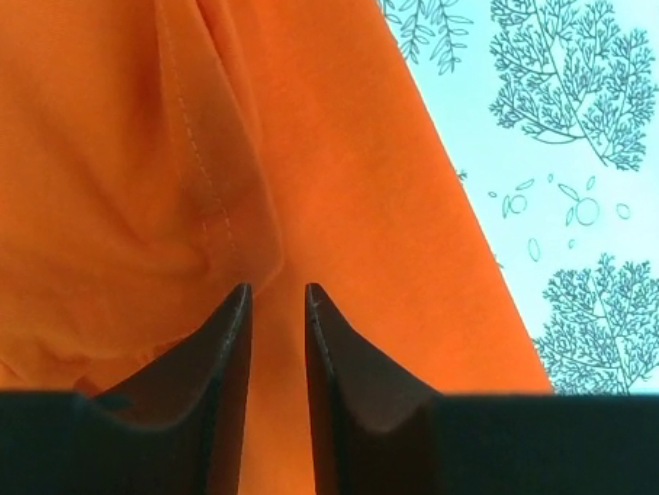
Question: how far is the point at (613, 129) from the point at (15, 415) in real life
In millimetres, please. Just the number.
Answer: 202

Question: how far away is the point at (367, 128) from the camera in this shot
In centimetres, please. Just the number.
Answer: 16.6

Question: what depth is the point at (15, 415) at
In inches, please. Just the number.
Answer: 1.3

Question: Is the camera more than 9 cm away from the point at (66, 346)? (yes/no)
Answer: Yes.

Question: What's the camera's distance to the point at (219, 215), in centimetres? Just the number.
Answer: 15.7

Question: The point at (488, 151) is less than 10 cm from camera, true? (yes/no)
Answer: No.

